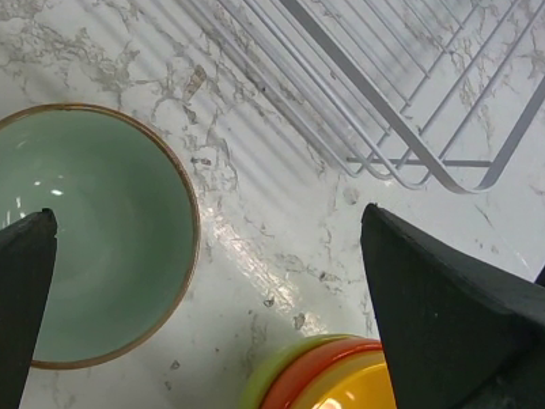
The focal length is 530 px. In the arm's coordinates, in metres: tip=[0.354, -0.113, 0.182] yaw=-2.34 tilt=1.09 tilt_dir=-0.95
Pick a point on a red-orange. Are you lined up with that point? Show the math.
Red-orange: pixel (277, 396)
Going straight down, the gripper lands at: (123, 237)
Gap right in the picture ≈ 0.068 m
Gap up in the picture ≈ -0.076 m
Picture right, in the arm's axes = (cos(yaw), sin(yaw)) = (cos(-2.34), sin(-2.34)) = (-0.696, -0.718)
Picture up, in the arm's axes = (-sin(yaw), cos(yaw)) = (0.718, -0.696)
Move = gap right × picture right + gap up × picture up = 0.068 × (-0.696, -0.718) + (-0.076) × (0.718, -0.696) = (-0.102, 0.004) m
New position = tip + move = (0.354, -0.113) + (-0.102, 0.004) = (0.252, -0.109) m
Distance to move = √((-0.102)² + 0.004²) = 0.102 m
Lined up (within 0.02 m)? 0.102 ≥ 0.02, so no
